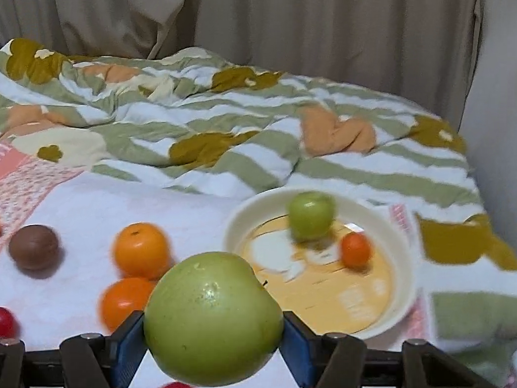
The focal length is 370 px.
Scanning the image right to left, which of the small orange at (354,248) or the kiwi would the arm reach last?
the kiwi

Going sideways from the right border of the picture to the small orange at (354,248), would the path cross the kiwi's horizontal position?
no

